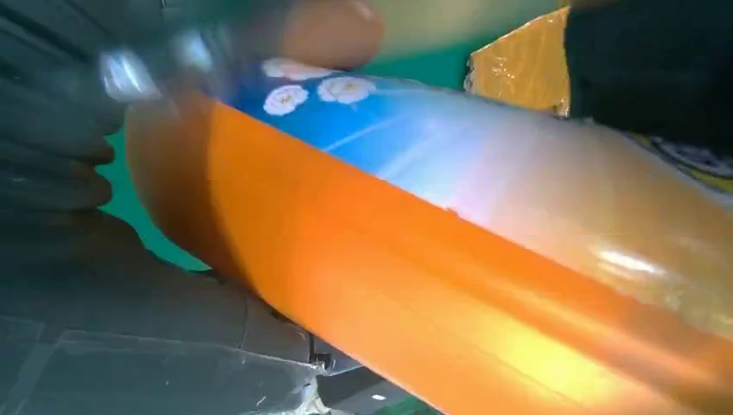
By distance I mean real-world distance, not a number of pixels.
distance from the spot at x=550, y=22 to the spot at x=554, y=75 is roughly 0.070 meters
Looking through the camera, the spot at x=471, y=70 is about 0.386 meters away.
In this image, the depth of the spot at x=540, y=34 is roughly 0.386 meters.
